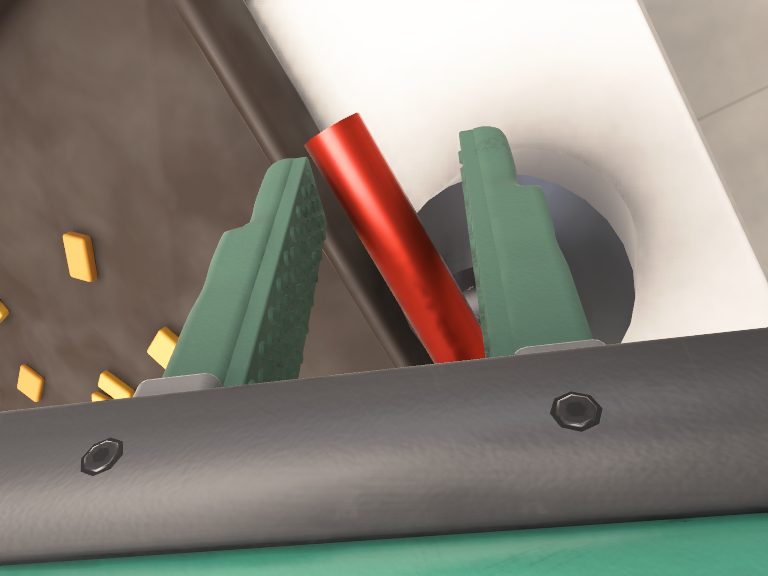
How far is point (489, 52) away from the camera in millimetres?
197

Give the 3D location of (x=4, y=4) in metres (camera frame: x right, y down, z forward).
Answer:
(-0.154, -0.115, 0.248)

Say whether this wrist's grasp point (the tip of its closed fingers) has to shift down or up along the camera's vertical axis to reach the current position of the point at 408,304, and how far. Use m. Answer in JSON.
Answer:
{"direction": "down", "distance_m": 0.030}

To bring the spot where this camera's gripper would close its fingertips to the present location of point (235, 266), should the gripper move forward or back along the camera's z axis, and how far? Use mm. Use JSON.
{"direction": "back", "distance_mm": 37}

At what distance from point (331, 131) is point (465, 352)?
0.056 m

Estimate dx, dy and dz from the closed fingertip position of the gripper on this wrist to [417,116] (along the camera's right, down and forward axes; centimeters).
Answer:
(1.0, -3.4, 6.5)

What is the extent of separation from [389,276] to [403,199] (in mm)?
17

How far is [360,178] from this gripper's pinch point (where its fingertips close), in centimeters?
2.3

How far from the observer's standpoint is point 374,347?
0.258 m

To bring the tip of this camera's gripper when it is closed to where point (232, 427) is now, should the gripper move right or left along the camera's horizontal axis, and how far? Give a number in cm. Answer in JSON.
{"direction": "left", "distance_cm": 1.8}

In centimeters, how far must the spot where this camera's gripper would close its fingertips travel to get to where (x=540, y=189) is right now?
4.6

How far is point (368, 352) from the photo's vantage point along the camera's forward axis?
26.0 cm

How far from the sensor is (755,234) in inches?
33.93

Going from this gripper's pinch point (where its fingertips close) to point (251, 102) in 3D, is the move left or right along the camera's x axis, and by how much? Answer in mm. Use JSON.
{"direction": "left", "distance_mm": 45}

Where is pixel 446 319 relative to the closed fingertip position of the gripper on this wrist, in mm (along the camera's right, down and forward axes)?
(12, 34, -16)

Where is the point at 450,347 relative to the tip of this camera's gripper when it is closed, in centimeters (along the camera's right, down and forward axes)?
(1.3, 4.0, -1.5)

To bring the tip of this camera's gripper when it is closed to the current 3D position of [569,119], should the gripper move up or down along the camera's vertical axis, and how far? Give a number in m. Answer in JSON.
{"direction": "up", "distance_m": 0.028}

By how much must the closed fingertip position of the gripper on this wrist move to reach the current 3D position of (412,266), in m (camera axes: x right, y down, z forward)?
(0.005, 0.022, -0.018)

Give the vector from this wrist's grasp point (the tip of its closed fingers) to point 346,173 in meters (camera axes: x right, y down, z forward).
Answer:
(-0.009, 0.003, -0.022)
